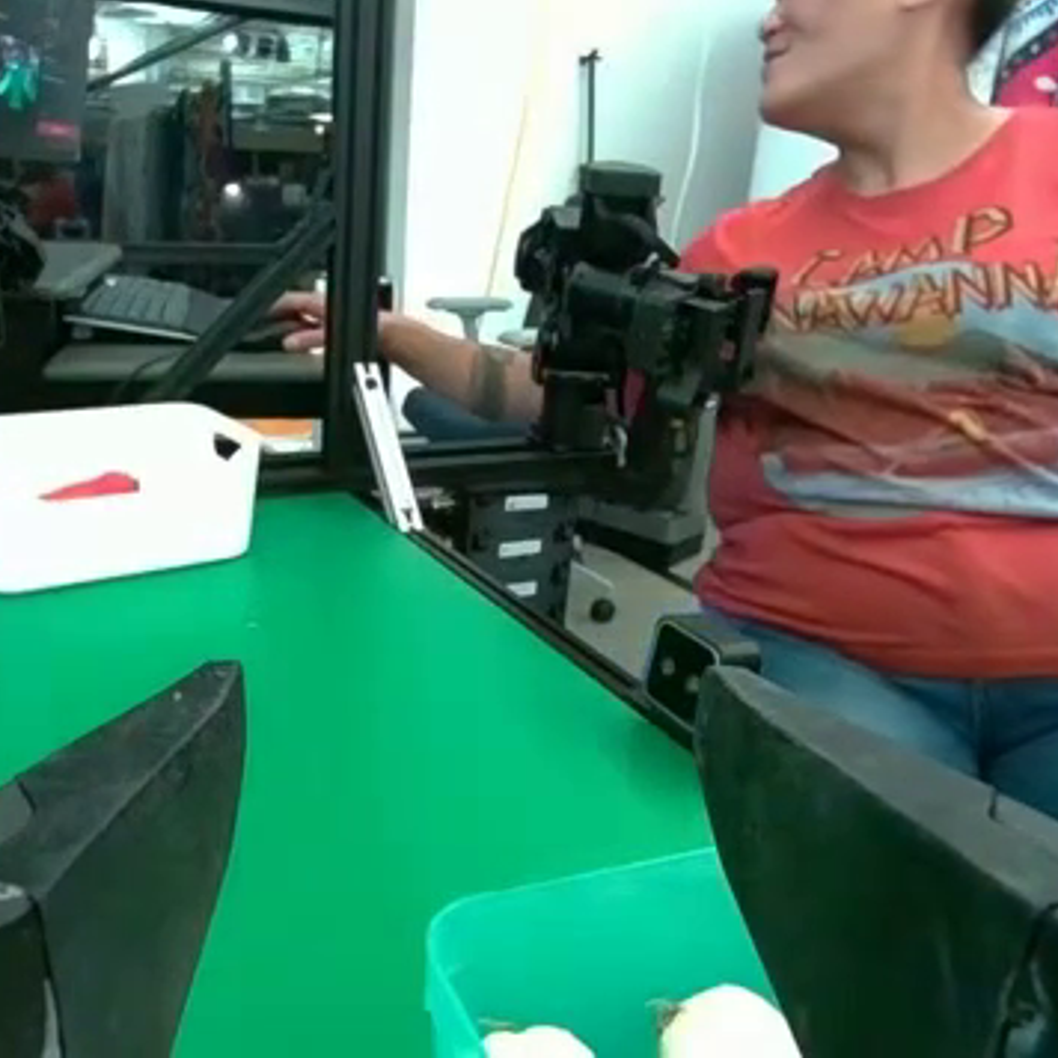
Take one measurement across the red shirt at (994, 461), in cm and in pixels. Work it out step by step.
Physical span ~ 36.9 cm
Endpoints: (983, 149), (1002, 674)
Span in the image = sqrt((1002 - 983)**2 + (674 - 149)**2) = 525 px
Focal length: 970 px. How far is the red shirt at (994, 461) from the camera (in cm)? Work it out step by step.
Depth = focal length * physical span / span in the image = 970 * 36.9 / 525 = 68.2 cm
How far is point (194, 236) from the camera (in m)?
3.45
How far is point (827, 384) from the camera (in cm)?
72.3
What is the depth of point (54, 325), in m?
1.01
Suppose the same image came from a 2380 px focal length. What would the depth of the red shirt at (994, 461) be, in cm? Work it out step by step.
Depth = focal length * physical span / span in the image = 2380 * 36.9 / 525 = 167.3 cm
